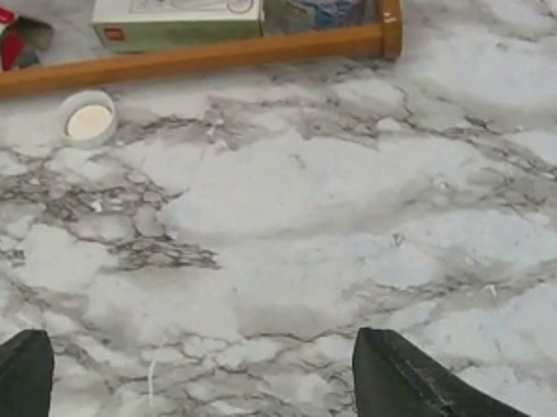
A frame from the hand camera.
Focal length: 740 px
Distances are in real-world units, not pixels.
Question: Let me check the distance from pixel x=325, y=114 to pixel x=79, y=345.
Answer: Around 8.1 inches.

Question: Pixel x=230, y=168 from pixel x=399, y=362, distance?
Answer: The distance is about 13.6 inches.

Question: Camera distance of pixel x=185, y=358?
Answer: 15.8 inches from the camera.

